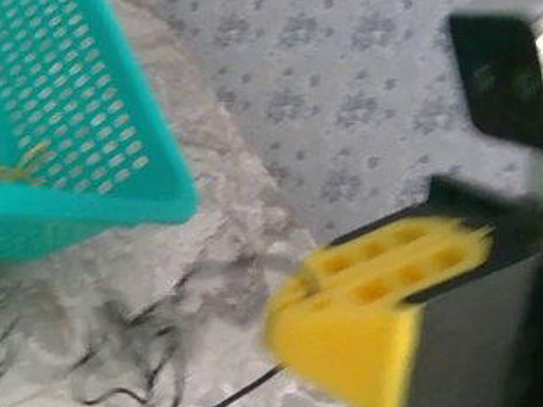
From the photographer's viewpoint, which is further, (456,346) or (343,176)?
(343,176)

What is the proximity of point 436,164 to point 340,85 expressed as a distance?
13.8 cm

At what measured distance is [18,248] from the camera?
0.364 m

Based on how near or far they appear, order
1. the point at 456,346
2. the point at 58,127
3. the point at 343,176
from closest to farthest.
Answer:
the point at 456,346 → the point at 58,127 → the point at 343,176

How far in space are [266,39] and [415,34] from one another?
0.173 metres

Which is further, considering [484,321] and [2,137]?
[2,137]

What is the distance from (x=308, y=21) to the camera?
0.808 meters

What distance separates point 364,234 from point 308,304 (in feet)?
0.126

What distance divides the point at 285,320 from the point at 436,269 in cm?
4.3

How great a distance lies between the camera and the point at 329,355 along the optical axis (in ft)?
0.609

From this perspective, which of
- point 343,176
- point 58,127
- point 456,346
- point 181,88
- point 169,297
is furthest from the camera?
point 343,176

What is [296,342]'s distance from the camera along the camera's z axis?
18.9cm

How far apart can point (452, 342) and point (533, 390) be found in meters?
0.040

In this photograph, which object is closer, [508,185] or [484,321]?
[484,321]

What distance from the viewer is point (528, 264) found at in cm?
18.8

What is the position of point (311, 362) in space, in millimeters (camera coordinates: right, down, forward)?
(11, 43, 188)

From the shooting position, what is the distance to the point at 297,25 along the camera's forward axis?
32.02 inches

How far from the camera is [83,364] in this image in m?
0.391

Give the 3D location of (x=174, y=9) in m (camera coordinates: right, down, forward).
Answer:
(-0.124, -0.246, 0.877)

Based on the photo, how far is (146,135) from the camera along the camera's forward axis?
40.0 centimetres

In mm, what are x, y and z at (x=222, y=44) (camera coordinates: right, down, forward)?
(-62, -195, 855)

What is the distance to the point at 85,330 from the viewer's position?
407 millimetres

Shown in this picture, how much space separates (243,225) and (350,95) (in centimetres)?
23.7
